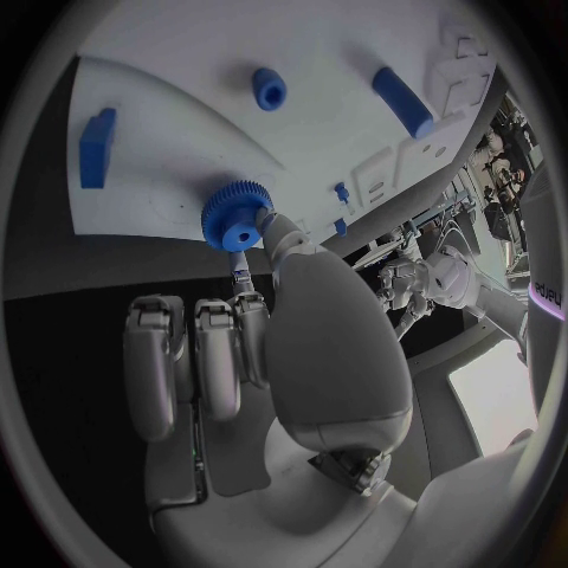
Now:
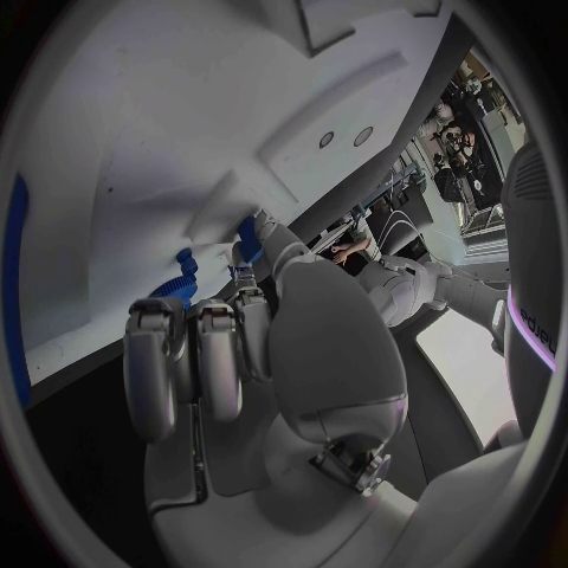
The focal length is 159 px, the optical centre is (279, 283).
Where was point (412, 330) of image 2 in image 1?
[445, 367]
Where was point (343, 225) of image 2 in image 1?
[393, 242]
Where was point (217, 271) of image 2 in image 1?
[328, 223]
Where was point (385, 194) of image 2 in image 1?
[436, 218]
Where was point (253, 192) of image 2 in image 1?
[389, 163]
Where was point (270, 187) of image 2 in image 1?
[392, 166]
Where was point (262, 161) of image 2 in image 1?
[398, 148]
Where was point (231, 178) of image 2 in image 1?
[387, 150]
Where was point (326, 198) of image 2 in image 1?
[402, 195]
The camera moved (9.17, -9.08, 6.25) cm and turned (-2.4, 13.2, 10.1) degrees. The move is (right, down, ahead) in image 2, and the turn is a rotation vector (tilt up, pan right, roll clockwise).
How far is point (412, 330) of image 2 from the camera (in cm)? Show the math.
Match in image 1: (445, 367)
Lens distortion: too large to triangulate
Estimated depth ≈ 194.0 cm
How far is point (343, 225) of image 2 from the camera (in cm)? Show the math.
Match in image 1: (393, 242)
Lens distortion: too large to triangulate
Estimated depth ≈ 147.5 cm
